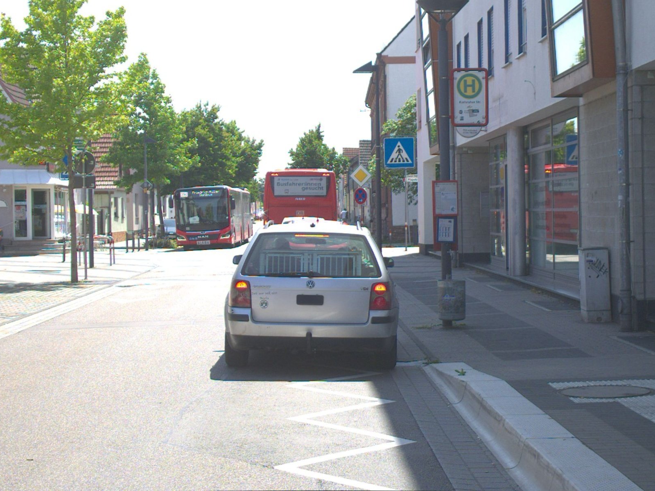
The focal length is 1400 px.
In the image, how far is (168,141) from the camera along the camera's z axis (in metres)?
72.1

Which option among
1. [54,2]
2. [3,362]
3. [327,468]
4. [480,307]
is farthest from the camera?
[54,2]

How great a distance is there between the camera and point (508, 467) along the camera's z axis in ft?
28.4

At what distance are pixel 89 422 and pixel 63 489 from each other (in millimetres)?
2509

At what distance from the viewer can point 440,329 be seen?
721 inches

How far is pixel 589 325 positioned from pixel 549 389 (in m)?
7.34

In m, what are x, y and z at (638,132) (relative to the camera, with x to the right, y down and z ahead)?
(3.78, -1.36, 17.08)

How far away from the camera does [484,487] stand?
808 cm

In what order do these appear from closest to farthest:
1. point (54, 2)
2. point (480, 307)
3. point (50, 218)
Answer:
point (480, 307) < point (54, 2) < point (50, 218)

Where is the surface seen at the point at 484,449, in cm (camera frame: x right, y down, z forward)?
(103, 133, 925)

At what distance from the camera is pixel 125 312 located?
72.2 feet

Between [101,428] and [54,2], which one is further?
[54,2]

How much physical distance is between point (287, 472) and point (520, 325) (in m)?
10.6

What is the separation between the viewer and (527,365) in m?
13.7

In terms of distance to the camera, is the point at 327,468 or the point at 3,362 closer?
the point at 327,468

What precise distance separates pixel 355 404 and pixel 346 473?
9.86 feet

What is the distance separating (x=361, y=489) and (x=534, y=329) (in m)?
10.3

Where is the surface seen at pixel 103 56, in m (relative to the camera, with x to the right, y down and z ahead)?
(-5.24, -4.40, 32.80)

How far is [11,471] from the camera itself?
832cm

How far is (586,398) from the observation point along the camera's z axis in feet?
33.9

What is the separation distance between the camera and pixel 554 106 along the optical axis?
23.7 metres

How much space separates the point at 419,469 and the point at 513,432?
42.0 inches

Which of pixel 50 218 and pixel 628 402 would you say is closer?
pixel 628 402
